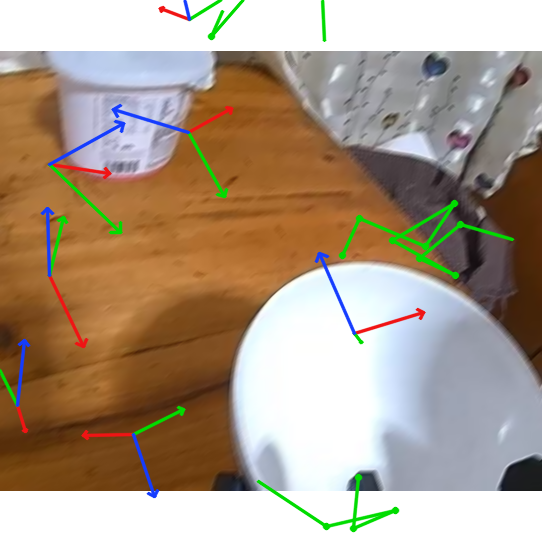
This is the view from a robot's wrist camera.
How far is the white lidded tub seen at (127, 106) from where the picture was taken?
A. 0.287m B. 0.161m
A.
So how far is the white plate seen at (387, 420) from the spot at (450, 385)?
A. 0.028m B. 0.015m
A.
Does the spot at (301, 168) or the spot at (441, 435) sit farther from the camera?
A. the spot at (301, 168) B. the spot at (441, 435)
A.
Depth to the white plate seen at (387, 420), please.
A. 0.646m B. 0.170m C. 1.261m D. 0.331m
B.
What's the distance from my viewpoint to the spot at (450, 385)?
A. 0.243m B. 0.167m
B.
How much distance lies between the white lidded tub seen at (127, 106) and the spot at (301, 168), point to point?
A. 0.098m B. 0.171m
B.
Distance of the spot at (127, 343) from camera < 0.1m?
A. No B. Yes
A.
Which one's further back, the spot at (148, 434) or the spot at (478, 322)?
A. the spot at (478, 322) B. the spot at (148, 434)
B.
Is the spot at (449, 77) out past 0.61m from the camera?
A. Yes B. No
A.
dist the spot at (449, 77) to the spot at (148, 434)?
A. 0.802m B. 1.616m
A.
